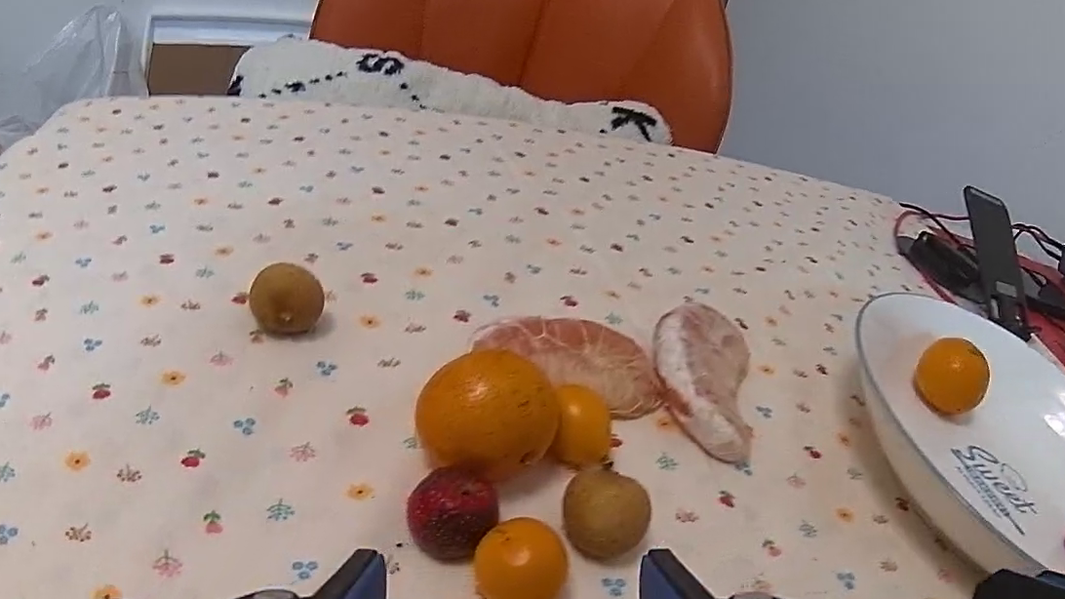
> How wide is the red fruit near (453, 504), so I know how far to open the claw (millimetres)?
23 mm
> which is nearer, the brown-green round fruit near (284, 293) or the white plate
the brown-green round fruit
